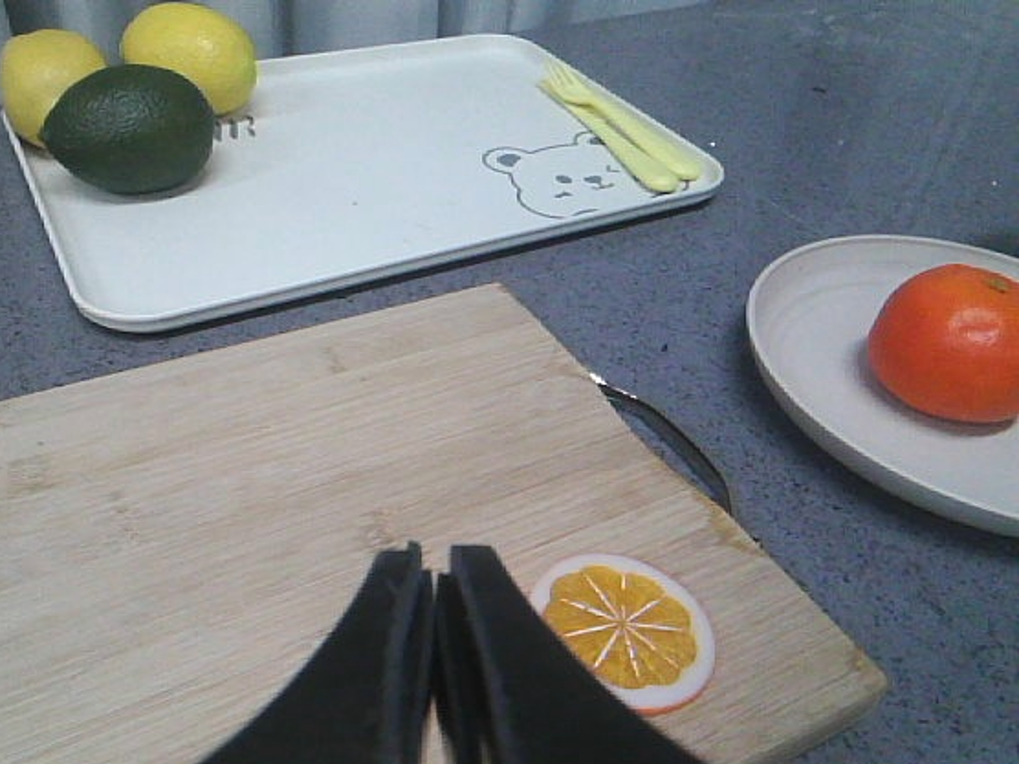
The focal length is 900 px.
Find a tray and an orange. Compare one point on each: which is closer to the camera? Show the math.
Tray: at (352, 178), depth: about 52.8 cm
Orange: at (942, 338), depth: about 36.4 cm
Comparison: 36.4 < 52.8
Closer to the camera: orange
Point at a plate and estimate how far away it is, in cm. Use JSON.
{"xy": [812, 306], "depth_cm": 44.6}
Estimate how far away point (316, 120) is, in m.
0.585
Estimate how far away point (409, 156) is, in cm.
55.5
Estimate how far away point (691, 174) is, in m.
0.543
